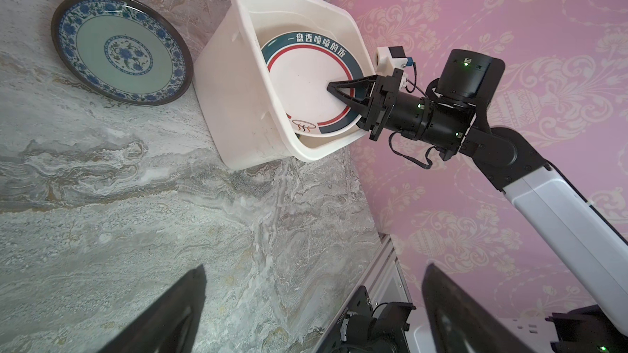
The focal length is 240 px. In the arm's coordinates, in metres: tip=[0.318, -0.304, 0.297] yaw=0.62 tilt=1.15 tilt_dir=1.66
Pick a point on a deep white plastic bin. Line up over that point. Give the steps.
Deep white plastic bin: at (227, 83)
Spot straight below the gripper: (120, 271)
Gap right in the image ≈ 0.034 m
Gap up in the image ≈ 0.206 m
Image right, in the arm's axes = (cos(yaw), sin(yaw)) = (cos(0.62), sin(0.62)) = (0.814, 0.581)
Image up, in the arm's axes = (-sin(yaw), cos(yaw)) = (-0.581, 0.814)
Move = gap right * image right + gap up * image up = 0.034 * (0.814, 0.581) + 0.206 * (-0.581, 0.814) = (-0.092, 0.187) m
New position = tip + move = (0.318, -0.304) + (-0.092, 0.187) = (0.226, -0.117) m
Length of the move = sqrt((-0.092)^2 + 0.187^2) = 0.208 m
Lined up before the move (within 0.02 m)? 0.208 >= 0.02, so no
